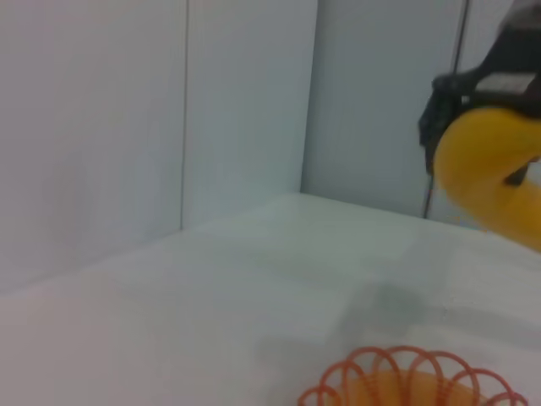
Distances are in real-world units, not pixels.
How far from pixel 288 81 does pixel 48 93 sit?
0.559 m

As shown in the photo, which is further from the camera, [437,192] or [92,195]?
[437,192]

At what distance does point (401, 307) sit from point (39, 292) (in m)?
0.401

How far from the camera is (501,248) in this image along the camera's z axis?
0.851 m

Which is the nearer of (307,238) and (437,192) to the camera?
(307,238)

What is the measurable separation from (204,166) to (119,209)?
0.187 metres

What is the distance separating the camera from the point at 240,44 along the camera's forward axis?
0.832 meters

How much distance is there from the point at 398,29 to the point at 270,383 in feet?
2.604

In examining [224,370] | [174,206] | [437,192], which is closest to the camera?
[224,370]

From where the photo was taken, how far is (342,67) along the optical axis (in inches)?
42.39

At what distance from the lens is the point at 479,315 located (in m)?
0.591

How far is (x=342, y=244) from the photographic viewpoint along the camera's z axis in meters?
0.802

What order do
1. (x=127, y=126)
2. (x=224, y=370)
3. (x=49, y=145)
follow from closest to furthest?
(x=224, y=370) → (x=49, y=145) → (x=127, y=126)

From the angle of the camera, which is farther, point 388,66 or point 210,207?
point 388,66

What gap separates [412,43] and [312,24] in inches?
7.95

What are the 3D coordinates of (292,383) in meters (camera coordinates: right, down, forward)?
(0.023, 0.148, 0.430)

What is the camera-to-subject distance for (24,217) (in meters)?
0.542

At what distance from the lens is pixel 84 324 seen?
0.500 m

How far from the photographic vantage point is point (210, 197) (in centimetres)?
84.4

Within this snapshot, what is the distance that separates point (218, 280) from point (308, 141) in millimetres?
599

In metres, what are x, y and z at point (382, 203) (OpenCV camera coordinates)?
(0.249, -0.004, 1.089)

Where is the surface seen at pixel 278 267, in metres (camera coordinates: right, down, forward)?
(0.018, 0.083, 0.680)

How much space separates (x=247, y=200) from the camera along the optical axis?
0.958 metres
